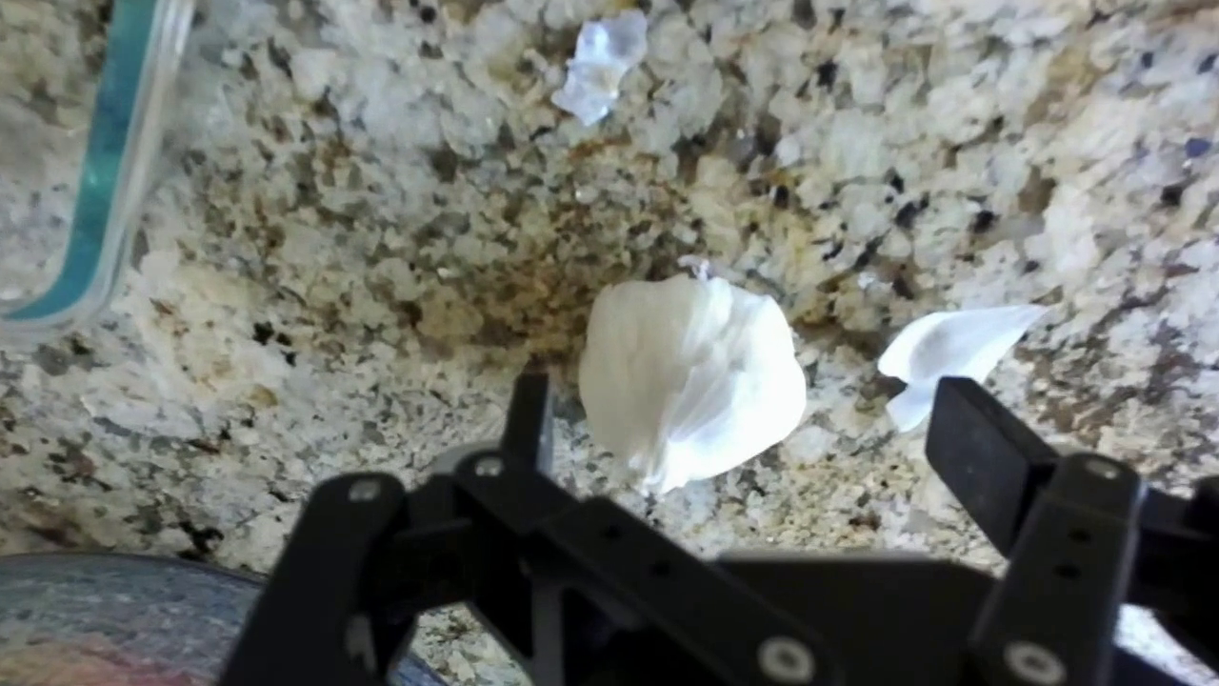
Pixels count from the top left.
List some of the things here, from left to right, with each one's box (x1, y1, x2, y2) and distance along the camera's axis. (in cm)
clear container teal rim: [0, 0, 195, 342], 11.2 cm
gray metal bowl: [0, 554, 444, 686], 15.5 cm
white garlic bulb: [579, 275, 806, 494], 16.7 cm
white garlic bulb: [877, 305, 1048, 432], 19.8 cm

